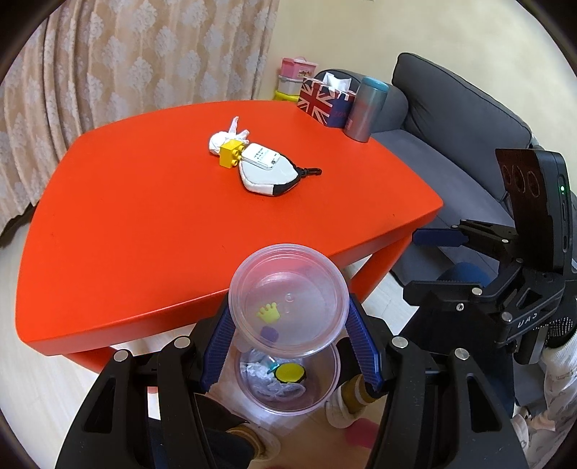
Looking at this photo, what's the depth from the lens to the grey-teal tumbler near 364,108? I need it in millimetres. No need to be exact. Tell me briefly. Close to 405 millimeters.
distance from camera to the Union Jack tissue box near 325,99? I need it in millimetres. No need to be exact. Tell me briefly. Its depth is about 448 millimeters.
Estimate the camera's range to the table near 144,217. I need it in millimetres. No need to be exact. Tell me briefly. Roughly 207 millimeters from the viewpoint.
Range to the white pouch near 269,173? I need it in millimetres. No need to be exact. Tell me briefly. That's 273 millimeters.
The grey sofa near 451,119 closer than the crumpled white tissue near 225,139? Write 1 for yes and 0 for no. 0
